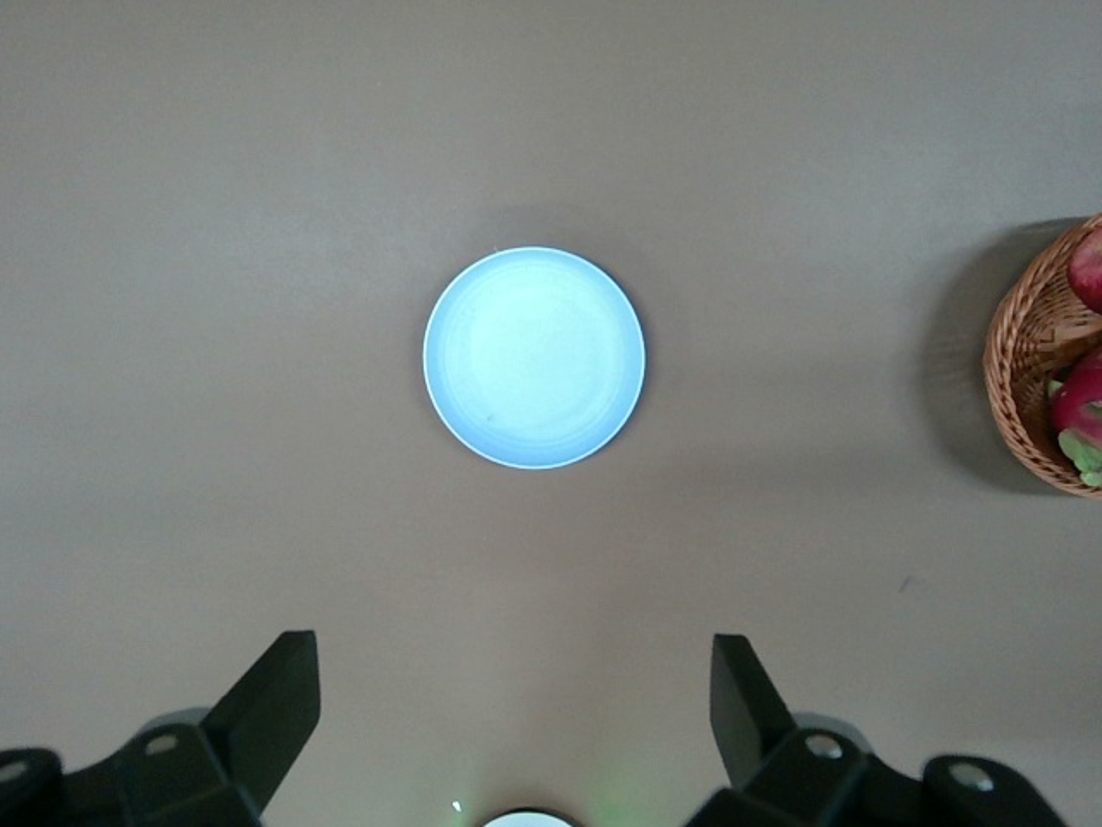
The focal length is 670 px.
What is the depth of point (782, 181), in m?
0.582
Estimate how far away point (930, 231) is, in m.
0.585
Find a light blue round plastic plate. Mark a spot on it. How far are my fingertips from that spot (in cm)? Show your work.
Where the fingertips would meet: pixel (514, 673), depth ≈ 16.4 cm
Light blue round plastic plate: pixel (534, 359), depth ≈ 61.0 cm
Ahead = object depth − fingertip depth = 61.0 − 16.4 = 44.6 cm
Right of the fingertips ≈ -1.0 cm
Down from the fingertips ≈ -11.8 cm
Total distance = √(ahead² + right² + down²) = √(44.6² + (-1.0)² + (-11.8)²) = 46.1 cm
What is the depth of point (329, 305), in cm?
61.5
